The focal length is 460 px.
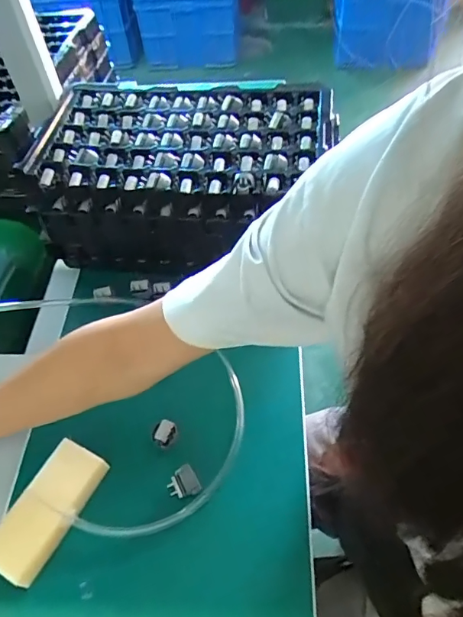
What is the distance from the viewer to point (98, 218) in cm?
54.5

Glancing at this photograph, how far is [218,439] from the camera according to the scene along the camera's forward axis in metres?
0.47

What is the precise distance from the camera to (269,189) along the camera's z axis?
494 millimetres

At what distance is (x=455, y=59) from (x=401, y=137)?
87.60 inches

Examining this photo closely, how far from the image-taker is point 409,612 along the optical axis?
0.46m

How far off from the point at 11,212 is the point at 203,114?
0.35 m

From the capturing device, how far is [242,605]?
407 millimetres

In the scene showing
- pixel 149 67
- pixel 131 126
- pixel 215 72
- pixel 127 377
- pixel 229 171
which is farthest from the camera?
pixel 215 72

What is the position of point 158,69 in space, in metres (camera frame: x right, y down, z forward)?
(-0.319, -1.045, 2.016)

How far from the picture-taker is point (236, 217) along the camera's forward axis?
0.52m

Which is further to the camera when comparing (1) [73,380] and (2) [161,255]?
(2) [161,255]

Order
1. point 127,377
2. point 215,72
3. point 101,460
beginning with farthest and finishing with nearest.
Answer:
point 215,72, point 101,460, point 127,377

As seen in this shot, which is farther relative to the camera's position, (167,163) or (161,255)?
(161,255)

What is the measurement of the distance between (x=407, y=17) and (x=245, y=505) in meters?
2.08

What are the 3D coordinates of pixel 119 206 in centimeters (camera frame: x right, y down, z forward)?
(-12.8, -11.7, 52.8)

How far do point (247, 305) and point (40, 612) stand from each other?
0.33 meters

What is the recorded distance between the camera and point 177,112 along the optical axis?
572mm

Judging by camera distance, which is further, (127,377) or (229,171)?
(229,171)

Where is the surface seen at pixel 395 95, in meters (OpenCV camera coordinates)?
(0.719, -0.937, 2.020)

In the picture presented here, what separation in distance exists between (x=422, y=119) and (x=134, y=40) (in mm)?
1781

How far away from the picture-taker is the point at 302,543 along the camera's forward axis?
0.43 m

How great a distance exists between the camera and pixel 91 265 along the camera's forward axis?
618 millimetres

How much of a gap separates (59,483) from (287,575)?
0.23m
